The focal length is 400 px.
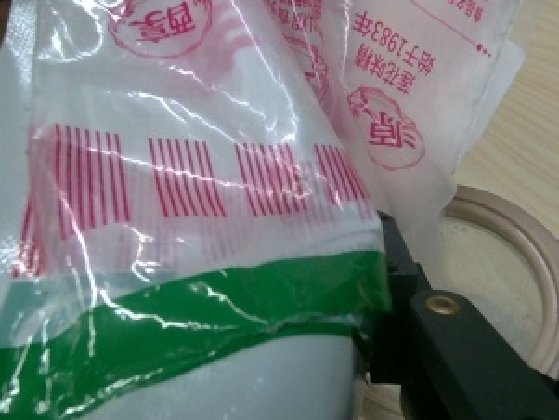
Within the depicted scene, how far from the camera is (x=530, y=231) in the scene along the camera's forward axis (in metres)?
0.110

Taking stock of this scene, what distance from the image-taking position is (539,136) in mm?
236

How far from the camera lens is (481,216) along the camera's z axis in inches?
4.32

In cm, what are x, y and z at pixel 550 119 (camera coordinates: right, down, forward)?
(17.3, -5.8, 24.1)

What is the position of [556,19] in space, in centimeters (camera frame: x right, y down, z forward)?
(21.5, -14.8, 29.4)

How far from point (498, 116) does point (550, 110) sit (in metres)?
0.031

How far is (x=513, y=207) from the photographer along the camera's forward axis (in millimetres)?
109

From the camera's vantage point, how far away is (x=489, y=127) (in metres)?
0.254

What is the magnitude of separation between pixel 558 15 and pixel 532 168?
0.159 metres

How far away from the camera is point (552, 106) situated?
246mm

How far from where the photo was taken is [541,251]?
4.18 inches

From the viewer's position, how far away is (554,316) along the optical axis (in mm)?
94
